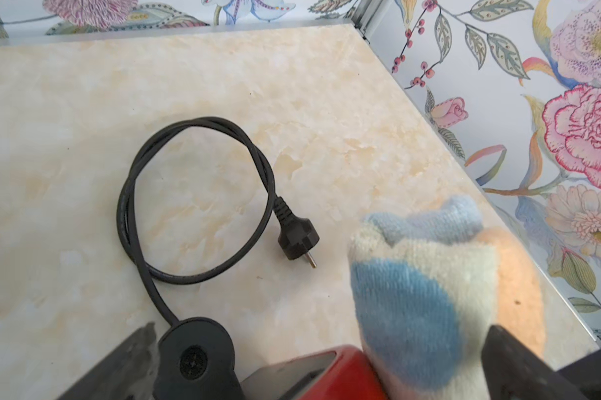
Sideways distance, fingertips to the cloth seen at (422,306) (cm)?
right 3.0 cm
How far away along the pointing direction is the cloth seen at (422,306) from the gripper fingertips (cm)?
0.8 cm
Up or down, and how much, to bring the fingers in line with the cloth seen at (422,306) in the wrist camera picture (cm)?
up 0.6 cm
